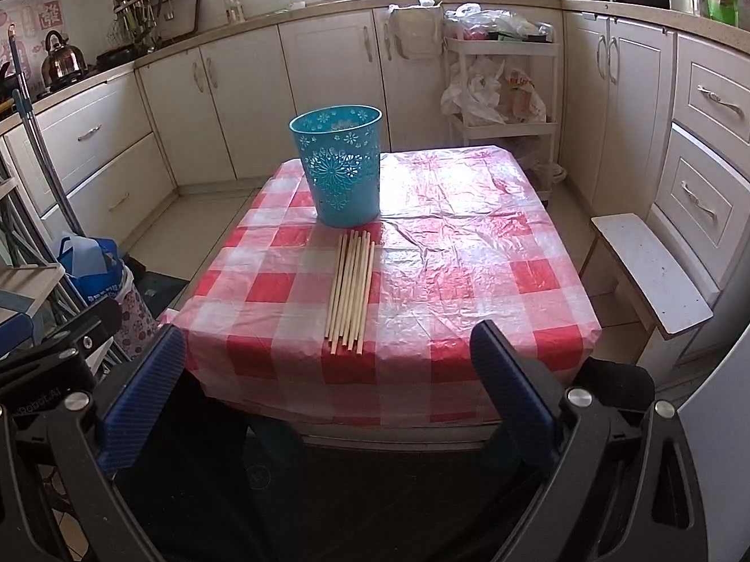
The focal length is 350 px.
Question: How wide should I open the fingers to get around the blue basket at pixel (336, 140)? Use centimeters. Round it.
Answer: 11

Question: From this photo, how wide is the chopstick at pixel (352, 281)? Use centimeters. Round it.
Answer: 5

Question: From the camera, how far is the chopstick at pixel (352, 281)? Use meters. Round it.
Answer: 0.43

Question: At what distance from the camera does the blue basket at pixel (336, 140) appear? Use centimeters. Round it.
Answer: 44

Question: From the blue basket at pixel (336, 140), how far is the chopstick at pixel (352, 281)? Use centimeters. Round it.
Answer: 18

